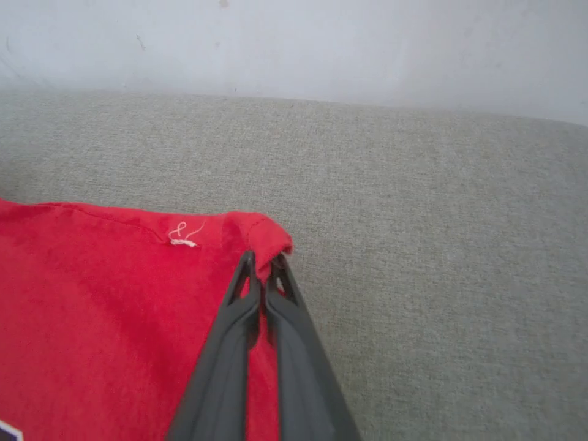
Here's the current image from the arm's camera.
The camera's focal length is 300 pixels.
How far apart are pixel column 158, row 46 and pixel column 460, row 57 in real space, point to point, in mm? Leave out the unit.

377

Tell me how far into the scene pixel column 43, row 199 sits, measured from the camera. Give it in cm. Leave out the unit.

21.2

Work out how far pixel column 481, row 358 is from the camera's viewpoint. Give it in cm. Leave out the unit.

17.2

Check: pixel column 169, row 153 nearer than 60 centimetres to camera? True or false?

True.

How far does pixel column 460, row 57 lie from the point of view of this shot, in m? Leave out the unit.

0.362

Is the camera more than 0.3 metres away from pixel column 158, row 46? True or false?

True.

